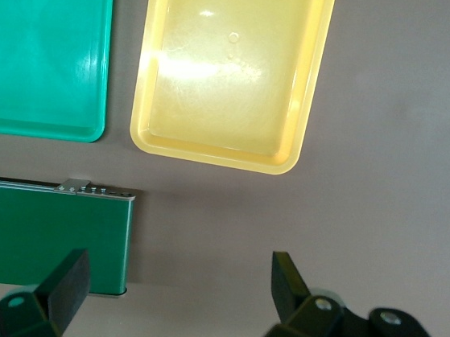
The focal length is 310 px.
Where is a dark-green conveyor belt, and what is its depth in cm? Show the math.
Pixel: (32, 233)
Opposite edges: (30, 283), (40, 183)
Apparent size = sqrt((40 - 30)^2 + (283 - 183)^2) = 100 px
Physical size: about 15.2 cm
Depth = focal length * physical size / apparent size = 310 * 15.2 / 100 = 47.1 cm
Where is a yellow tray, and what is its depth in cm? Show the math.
Pixel: (234, 55)
Opposite edges: (143, 39), (318, 65)
Apparent size = sqrt((318 - 143)^2 + (65 - 39)^2) = 177 px
Physical size: about 26.2 cm
Depth = focal length * physical size / apparent size = 310 * 26.2 / 177 = 45.9 cm
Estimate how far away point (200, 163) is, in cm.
51.1
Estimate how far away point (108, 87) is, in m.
0.49
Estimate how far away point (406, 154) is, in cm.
51.6
